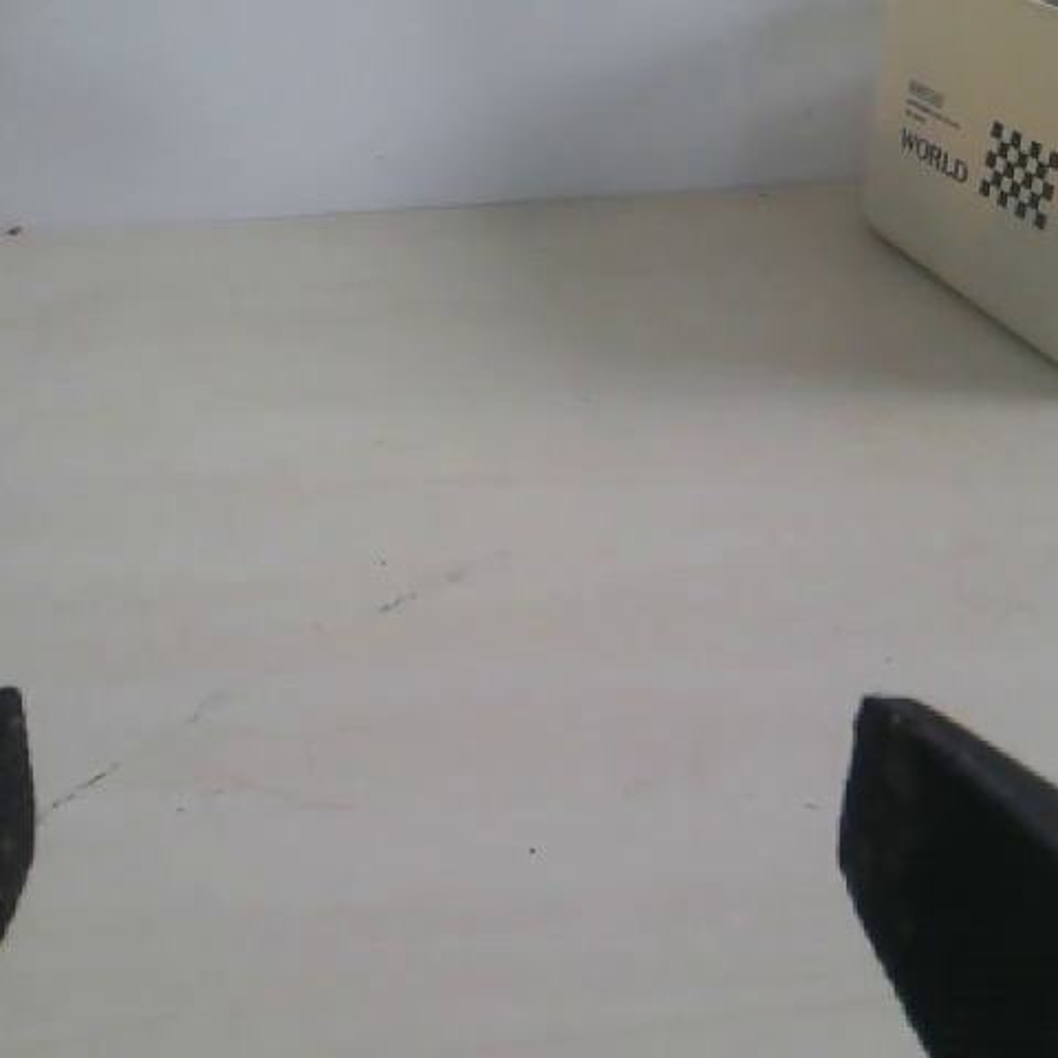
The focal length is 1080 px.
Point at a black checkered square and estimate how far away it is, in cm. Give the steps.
Location: (1021, 166)
Edge pixels: (1003, 208), (1036, 141)
Apparent span = √((1036 - 1003)² + (208 - 141)²) = 75 px
Actual span ≈ 3.2 cm
Distance = focal length × actual span / apparent span = 1080 × 3.2 / 75 = 46.1 cm
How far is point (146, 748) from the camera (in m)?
0.340
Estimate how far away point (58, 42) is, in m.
0.608
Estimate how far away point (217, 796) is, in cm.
32.4
